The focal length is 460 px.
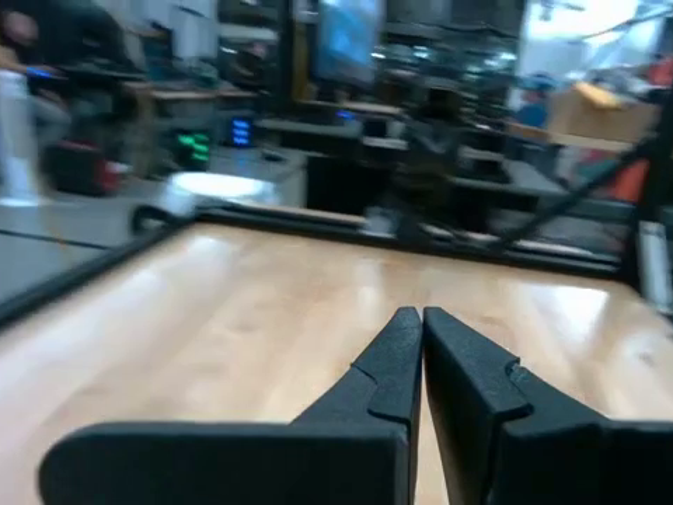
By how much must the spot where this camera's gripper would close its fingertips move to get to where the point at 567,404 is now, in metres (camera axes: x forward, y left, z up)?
(-0.048, -0.012, -0.001)

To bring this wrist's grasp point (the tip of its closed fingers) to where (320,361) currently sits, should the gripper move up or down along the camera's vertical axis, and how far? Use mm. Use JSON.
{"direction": "down", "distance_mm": 83}

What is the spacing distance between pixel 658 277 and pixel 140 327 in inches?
27.36

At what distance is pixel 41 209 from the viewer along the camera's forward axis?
381.1 cm

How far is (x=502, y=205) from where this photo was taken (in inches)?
42.45

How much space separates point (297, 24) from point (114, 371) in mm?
1055

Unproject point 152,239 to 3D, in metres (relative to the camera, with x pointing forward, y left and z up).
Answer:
(0.680, 0.264, 0.019)

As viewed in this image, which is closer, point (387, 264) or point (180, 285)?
point (180, 285)

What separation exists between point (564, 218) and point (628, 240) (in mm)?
130

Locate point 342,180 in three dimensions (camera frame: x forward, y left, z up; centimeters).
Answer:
(159.2, -2.6, 25.1)

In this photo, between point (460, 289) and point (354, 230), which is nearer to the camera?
point (460, 289)

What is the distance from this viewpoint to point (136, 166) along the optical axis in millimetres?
4980

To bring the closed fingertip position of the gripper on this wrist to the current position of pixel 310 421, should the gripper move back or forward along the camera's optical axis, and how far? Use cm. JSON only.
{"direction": "back", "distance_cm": 4.9}

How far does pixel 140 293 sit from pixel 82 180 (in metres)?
4.403

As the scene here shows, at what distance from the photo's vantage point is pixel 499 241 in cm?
74.3

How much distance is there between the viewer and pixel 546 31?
2.995 metres

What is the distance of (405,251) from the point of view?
755mm

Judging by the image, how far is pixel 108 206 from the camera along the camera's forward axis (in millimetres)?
4084

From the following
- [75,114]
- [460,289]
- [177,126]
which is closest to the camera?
[460,289]

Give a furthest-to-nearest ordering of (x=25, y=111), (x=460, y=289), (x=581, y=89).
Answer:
(x=25, y=111) > (x=581, y=89) > (x=460, y=289)

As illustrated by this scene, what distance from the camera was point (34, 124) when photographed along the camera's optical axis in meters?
4.009

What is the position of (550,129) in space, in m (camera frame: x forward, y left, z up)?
(2.080, -1.021, 0.586)

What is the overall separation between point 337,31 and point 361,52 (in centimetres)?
13.2

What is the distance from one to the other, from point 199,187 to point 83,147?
274.1 centimetres

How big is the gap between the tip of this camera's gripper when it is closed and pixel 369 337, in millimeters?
379

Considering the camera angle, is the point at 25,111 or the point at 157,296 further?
the point at 25,111

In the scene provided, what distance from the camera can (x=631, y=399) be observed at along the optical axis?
40.5cm
